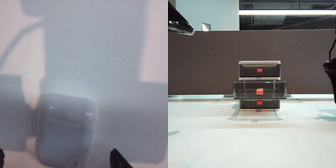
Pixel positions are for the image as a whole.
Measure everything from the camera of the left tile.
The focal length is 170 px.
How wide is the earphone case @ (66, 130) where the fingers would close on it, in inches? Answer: 1.7 inches.
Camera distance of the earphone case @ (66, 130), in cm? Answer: 12.3 centimetres.
